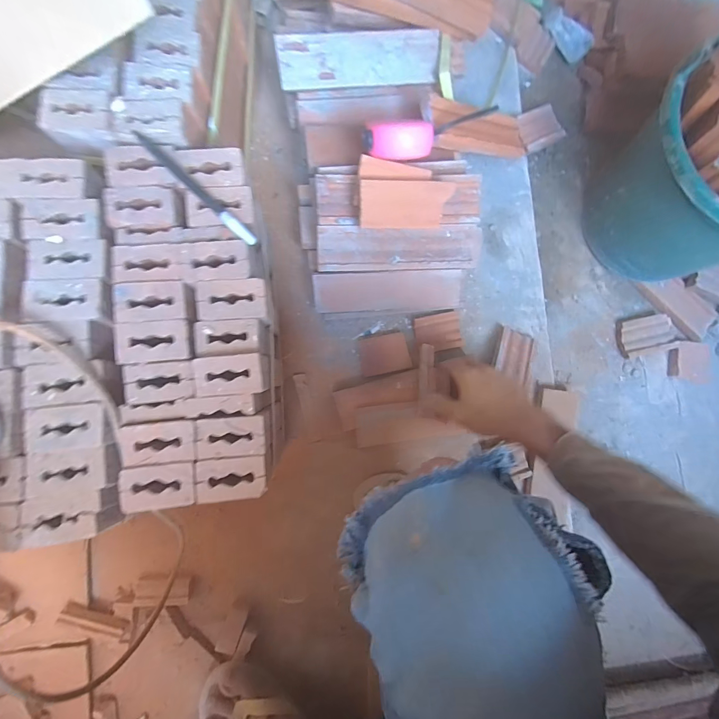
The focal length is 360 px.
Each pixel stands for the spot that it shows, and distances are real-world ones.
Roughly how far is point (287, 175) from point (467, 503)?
1.915 feet

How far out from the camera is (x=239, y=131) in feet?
1.683

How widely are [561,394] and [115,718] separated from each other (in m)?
0.805

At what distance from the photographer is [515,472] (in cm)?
58.1

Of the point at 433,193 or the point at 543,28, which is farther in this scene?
the point at 543,28

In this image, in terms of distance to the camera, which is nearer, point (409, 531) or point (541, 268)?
point (409, 531)

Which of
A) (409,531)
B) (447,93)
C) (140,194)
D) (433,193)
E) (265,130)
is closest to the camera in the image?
(409,531)

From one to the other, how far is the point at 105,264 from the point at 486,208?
55.7 cm

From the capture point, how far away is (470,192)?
50.5 cm

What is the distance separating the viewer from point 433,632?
17.5 cm

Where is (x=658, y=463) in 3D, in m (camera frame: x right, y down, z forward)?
(0.526, 0.183, 0.627)

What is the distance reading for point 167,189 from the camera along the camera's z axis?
1.139ft

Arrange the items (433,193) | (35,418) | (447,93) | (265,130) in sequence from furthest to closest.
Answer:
(265,130)
(447,93)
(433,193)
(35,418)

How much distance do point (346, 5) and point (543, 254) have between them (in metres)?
0.484

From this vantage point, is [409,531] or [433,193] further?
[433,193]

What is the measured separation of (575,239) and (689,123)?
21.8cm

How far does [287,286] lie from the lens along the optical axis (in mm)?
580

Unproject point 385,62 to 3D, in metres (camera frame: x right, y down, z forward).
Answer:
(0.036, -0.423, 0.507)

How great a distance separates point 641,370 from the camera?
62.2cm

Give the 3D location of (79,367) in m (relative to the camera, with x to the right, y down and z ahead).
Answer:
(-0.247, 0.007, 0.313)

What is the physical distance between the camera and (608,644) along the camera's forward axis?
0.593 metres

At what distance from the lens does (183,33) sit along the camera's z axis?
0.356m

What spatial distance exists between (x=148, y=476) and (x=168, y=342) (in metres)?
0.122
